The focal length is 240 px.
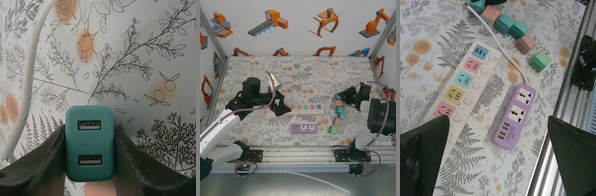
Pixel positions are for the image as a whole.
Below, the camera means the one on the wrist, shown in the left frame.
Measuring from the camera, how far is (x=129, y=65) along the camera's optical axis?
14.4cm

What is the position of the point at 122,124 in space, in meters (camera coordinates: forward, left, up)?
(0.160, -0.016, -0.017)

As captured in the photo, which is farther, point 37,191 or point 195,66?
point 195,66

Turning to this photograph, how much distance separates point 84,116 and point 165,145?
5.0 centimetres

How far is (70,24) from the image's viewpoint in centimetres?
17.9

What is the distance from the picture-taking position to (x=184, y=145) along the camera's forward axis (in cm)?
12.7

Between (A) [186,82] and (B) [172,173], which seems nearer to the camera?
(B) [172,173]

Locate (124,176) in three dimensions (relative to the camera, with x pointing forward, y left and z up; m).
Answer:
(0.090, -0.010, -0.030)

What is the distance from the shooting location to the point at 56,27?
0.635ft

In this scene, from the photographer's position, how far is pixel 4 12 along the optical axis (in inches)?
10.37

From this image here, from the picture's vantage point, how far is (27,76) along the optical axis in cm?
17.2

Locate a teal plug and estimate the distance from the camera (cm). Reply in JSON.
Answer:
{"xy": [90, 142], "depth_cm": 12.3}

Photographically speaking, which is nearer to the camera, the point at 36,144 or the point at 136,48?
the point at 136,48

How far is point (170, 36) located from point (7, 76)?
9.18 inches

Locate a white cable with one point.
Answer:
[34,48]

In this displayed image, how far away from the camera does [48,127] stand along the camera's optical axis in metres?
0.24

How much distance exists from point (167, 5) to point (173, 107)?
5.2 centimetres

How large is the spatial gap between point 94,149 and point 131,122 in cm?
4.0

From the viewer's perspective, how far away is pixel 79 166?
0.12 meters
